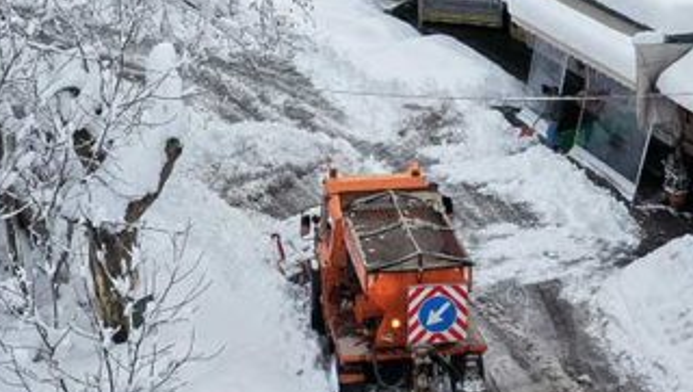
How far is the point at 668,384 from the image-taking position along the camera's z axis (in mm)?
18516

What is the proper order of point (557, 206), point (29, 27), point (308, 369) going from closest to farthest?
point (29, 27)
point (308, 369)
point (557, 206)

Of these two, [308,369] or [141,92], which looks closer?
[141,92]

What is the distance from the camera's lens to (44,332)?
517 inches

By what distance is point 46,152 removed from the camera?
592 inches

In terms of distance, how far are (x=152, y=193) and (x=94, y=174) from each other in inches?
73.6

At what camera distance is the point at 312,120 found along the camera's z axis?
92.9 ft

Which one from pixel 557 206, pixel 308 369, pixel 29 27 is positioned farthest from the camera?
pixel 557 206

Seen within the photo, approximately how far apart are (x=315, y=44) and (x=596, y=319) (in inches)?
489

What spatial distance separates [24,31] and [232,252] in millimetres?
6541

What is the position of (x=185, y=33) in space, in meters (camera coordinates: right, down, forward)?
(-2.26, -2.29, 20.62)

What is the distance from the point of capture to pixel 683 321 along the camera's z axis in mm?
19890

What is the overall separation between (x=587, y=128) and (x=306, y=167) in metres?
5.11

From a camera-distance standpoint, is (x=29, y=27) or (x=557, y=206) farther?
(x=557, y=206)

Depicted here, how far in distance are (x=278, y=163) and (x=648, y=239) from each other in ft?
23.4

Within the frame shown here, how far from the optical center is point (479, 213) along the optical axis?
23893mm

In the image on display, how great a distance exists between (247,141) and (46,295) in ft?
23.9

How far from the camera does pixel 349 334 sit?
714 inches

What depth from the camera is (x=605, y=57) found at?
2363cm

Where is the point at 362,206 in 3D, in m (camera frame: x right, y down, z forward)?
(0.22, 0.14, 18.97)

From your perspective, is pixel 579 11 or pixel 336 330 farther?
pixel 579 11

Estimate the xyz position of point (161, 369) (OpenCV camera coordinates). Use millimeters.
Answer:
(-2199, 2063, 17708)

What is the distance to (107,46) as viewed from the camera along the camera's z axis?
61.5ft
